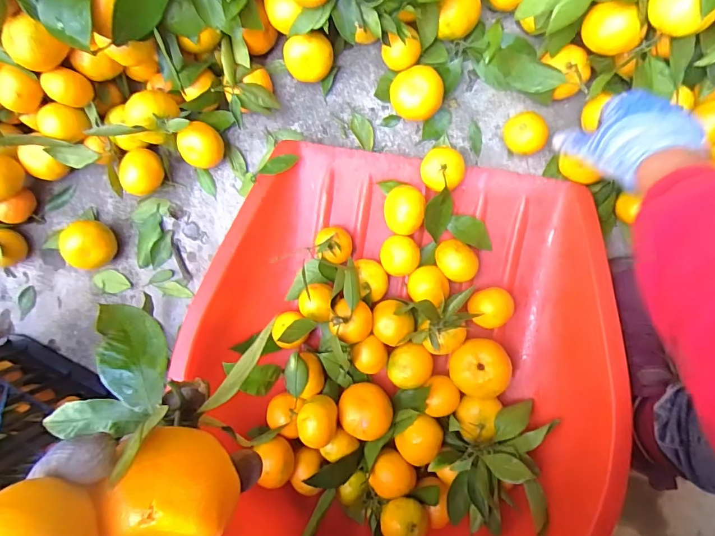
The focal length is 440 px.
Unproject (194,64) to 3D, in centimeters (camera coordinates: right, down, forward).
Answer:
(-19.9, -24.9, 53.4)

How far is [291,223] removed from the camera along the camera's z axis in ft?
1.837

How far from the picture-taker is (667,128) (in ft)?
1.204

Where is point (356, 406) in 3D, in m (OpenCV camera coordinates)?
(-0.001, 0.166, 0.523)

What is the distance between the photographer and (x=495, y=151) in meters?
0.540

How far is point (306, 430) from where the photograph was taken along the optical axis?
50.1 centimetres

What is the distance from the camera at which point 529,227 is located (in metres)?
0.527

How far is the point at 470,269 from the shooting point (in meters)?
0.508

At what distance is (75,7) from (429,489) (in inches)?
24.91

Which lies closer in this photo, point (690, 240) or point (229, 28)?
point (690, 240)

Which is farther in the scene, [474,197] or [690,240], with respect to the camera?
[474,197]

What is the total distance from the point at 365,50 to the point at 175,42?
0.223 meters

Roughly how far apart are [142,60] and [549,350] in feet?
1.942

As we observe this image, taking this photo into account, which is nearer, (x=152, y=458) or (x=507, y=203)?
(x=152, y=458)

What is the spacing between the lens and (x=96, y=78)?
0.530 metres

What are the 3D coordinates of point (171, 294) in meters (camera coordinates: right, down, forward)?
(-0.257, 0.036, 0.602)

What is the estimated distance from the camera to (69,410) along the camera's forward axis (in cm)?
21.8

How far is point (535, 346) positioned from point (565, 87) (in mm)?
299

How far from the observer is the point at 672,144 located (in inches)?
13.65

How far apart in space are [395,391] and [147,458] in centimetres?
41.9

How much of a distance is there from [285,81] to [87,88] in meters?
0.239

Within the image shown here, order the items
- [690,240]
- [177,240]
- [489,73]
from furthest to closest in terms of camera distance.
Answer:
[177,240] > [489,73] > [690,240]

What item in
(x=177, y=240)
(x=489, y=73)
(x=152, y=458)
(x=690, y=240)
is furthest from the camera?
(x=177, y=240)
